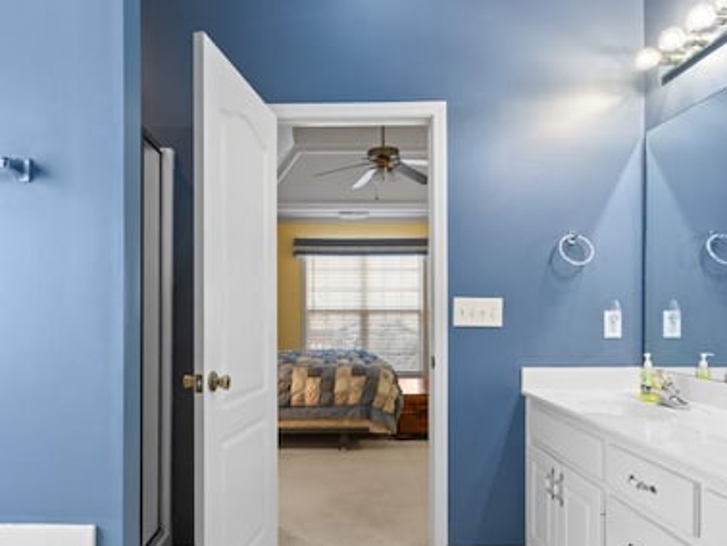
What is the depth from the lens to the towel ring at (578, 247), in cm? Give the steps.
Opposite edges: (555, 249), (595, 249)
True size across the line of sight ~ 18.9 cm
Size in the image = 595 - 555 = 40 px
Focal length ~ 580 px
Distance = focal length * true size / size in the image = 580 * 18.9 / 40 = 274.1 cm
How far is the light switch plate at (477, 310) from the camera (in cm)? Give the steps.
Opposite edges: (452, 312), (503, 312)
True size across the line of sight ~ 24.2 cm
Size in the image = 503 - 452 = 51 px
Distance = focal length * true size / size in the image = 580 * 24.2 / 51 = 275.2 cm
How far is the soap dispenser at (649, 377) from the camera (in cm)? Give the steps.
Opposite edges: (650, 352), (647, 402)
True size across the line of sight ~ 21.0 cm
Size in the image = sqrt((650 - 647)**2 + (402 - 352)**2) = 50 px
Distance = focal length * true size / size in the image = 580 * 21.0 / 50 = 243.6 cm
